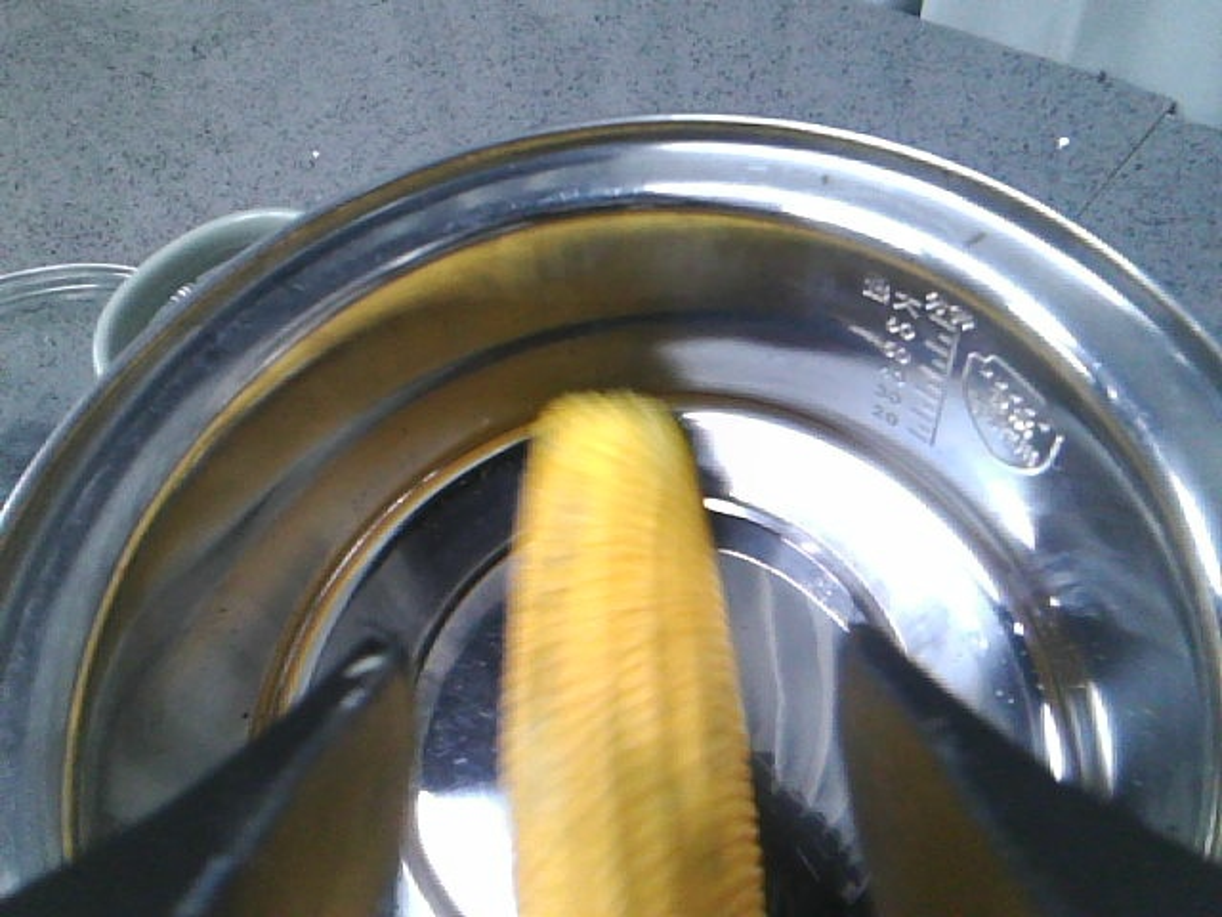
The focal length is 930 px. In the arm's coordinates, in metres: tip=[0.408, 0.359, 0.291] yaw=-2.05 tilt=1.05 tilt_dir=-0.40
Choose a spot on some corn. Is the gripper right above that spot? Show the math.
Corn: at (625, 768)
Where the gripper would land: (680, 842)
Offset right in the picture ~ -0.009 m
Offset up in the picture ~ 0.012 m
Picture right, in the arm's axes = (cos(yaw), sin(yaw)) = (cos(-2.05), sin(-2.05)) = (-0.461, -0.887)
Picture up, in the arm's axes = (-sin(yaw), cos(yaw)) = (0.887, -0.461)
Move = offset right * picture right + offset up * picture up = -0.009 * (-0.461, -0.887) + 0.012 * (0.887, -0.461) = (0.015, 0.002) m
Target = tip + move = (0.408, 0.359) + (0.015, 0.002) = (0.423, 0.361) m
Length of the move = sqrt(0.015**2 + 0.002**2) = 0.015 m
Lined up (within 0.02 m)? 0.015 < 0.02, so yes
